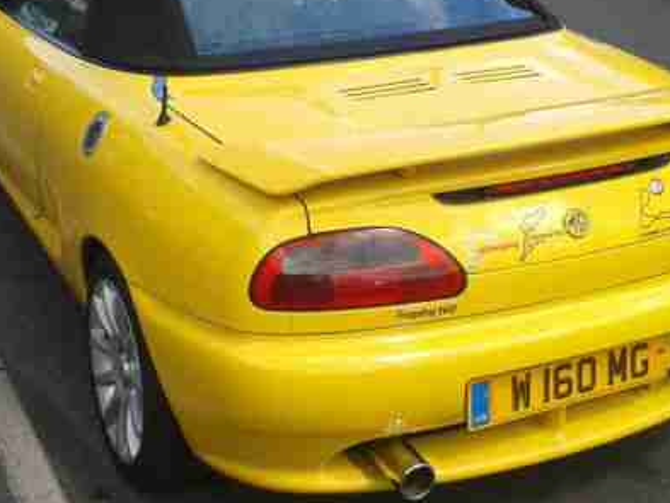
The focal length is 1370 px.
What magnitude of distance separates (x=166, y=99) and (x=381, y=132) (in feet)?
2.17

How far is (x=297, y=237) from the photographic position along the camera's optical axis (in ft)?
10.1

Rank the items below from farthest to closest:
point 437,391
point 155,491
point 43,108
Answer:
point 43,108
point 155,491
point 437,391

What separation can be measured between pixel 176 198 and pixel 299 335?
49cm

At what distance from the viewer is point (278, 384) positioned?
3.07 metres

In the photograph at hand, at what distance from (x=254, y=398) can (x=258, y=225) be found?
0.39 m

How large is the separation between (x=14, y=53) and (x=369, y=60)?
1476 mm

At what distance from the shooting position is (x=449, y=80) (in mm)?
3834

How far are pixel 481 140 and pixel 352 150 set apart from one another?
304 mm

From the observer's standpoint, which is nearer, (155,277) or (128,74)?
(155,277)

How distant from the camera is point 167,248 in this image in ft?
10.8

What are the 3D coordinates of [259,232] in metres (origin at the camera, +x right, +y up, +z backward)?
(-0.17, 0.04, -3.08)

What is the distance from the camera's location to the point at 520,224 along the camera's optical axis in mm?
3181

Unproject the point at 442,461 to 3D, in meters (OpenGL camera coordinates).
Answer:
(0.25, -0.50, -3.28)

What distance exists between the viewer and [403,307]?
10.2 feet

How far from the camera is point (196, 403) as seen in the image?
10.6 feet

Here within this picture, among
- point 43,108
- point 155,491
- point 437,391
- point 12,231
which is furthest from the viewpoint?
point 12,231

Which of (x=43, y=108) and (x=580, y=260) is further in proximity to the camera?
(x=43, y=108)

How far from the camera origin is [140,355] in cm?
348

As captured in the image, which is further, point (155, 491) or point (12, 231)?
point (12, 231)

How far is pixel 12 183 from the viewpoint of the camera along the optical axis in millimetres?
5004

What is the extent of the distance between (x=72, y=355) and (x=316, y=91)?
1.40 metres

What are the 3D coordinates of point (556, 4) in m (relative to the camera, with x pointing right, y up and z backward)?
(1.66, 1.85, -10.26)
